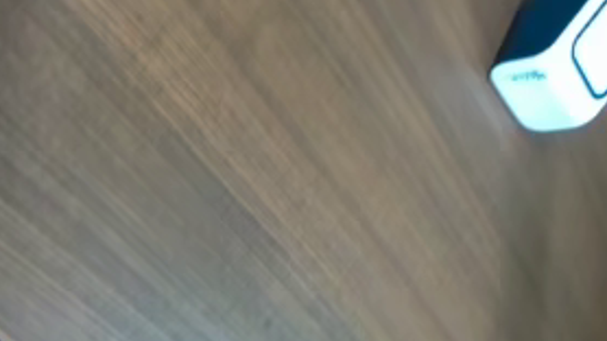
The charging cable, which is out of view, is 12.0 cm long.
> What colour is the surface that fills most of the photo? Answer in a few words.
Brown
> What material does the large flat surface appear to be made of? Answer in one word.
Wood
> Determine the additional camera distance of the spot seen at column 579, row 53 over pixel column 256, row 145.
11.6 centimeters
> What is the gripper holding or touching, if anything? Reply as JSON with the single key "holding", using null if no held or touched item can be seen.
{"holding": null}
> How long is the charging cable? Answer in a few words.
12.0 cm
